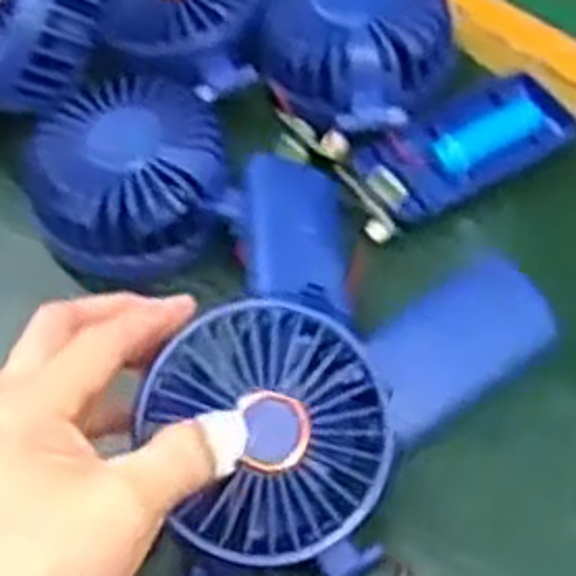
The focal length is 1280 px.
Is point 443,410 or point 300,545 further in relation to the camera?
point 443,410

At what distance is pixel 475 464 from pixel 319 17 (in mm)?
215

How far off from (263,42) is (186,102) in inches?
2.02

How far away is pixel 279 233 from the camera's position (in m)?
0.51

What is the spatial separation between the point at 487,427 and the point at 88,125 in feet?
0.68

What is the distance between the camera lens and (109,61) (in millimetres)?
548

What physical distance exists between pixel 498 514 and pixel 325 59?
8.45 inches

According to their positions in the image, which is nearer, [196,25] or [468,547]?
[468,547]

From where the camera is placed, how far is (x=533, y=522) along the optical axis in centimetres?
45.9

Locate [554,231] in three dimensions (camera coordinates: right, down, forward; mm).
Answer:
(113, -24, 545)

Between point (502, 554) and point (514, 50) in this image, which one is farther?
point (514, 50)

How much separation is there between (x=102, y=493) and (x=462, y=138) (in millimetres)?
259

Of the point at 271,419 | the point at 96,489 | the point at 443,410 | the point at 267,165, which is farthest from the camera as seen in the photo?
the point at 267,165

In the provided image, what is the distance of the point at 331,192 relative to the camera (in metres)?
0.54

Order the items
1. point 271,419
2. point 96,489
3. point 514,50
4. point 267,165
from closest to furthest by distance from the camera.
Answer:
point 96,489 → point 271,419 → point 267,165 → point 514,50

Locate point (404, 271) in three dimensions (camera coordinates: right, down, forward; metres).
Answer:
(0.048, -0.007, 0.524)

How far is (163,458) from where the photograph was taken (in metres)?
0.39

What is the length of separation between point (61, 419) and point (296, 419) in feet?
0.27

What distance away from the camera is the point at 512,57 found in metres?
0.59

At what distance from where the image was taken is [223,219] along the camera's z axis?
0.53 metres

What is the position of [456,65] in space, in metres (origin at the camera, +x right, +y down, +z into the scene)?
(0.077, -0.102, 0.583)

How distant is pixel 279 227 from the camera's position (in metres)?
0.51

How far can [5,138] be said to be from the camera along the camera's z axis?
595 mm
